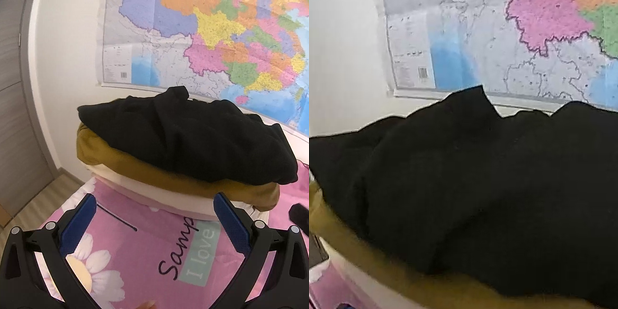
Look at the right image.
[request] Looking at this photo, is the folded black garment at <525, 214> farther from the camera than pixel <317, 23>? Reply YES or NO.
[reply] NO
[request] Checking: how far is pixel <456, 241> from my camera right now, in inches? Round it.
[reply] ~8 in
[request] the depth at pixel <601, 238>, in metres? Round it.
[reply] ~0.17 m
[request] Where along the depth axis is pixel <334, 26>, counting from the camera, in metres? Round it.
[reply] ~0.81 m
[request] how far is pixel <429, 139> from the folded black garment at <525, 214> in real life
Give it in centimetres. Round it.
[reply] ~15 cm
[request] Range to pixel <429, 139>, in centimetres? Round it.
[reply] ~31 cm
